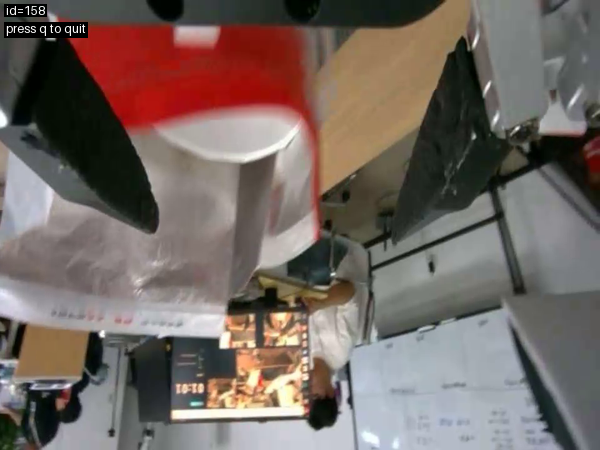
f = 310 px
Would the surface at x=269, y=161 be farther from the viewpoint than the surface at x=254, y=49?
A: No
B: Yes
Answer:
B: Yes
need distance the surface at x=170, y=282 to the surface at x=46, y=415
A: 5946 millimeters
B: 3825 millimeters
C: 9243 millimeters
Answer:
B: 3825 millimeters
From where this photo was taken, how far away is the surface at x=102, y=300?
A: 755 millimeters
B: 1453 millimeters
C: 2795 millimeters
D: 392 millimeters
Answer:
D: 392 millimeters
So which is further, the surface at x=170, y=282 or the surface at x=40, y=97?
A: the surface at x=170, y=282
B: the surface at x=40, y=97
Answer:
A: the surface at x=170, y=282
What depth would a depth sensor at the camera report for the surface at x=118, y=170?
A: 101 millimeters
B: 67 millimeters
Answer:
A: 101 millimeters
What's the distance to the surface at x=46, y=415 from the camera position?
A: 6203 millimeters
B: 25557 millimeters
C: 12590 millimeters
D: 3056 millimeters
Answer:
D: 3056 millimeters
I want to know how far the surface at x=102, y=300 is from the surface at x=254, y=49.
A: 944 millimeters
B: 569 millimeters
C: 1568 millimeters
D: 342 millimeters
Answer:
D: 342 millimeters
